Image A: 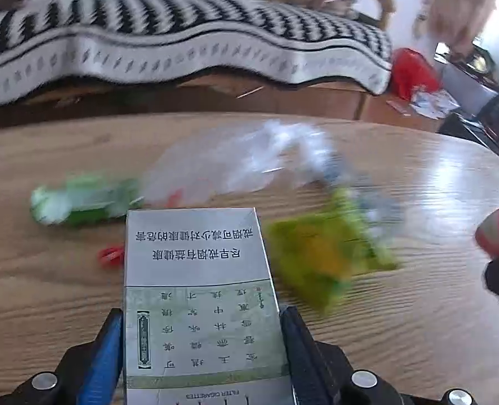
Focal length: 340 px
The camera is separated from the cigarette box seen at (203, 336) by 10 centimetres.
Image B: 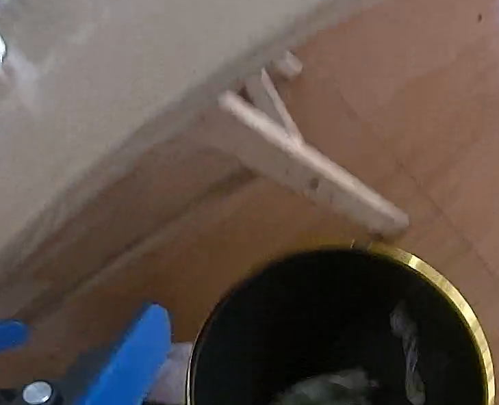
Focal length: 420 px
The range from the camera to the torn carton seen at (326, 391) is 45 centimetres.
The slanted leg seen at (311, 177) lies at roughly 43 centimetres from the camera.
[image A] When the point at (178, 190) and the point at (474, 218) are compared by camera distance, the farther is the point at (474, 218).
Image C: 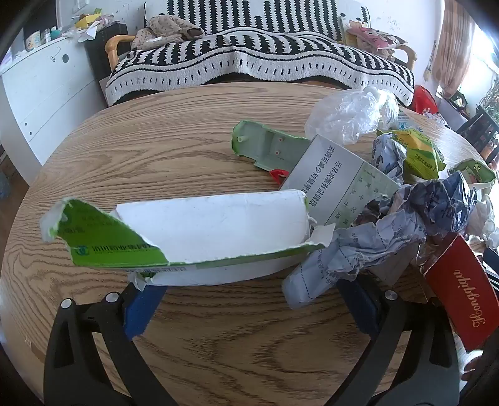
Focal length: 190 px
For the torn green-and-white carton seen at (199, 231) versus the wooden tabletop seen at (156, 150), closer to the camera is the torn green-and-white carton.
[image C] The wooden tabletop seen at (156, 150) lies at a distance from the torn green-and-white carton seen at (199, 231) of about 16 centimetres.
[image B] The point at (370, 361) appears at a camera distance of 47 centimetres.
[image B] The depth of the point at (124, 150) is 22 centimetres.
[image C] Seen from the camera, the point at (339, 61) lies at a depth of 61 centimetres.
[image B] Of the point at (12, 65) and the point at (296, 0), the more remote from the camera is the point at (12, 65).
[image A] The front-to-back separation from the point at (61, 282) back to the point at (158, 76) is 62 centimetres.
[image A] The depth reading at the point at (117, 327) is 10 centimetres.
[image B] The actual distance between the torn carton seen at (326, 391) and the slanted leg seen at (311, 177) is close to 25 centimetres.
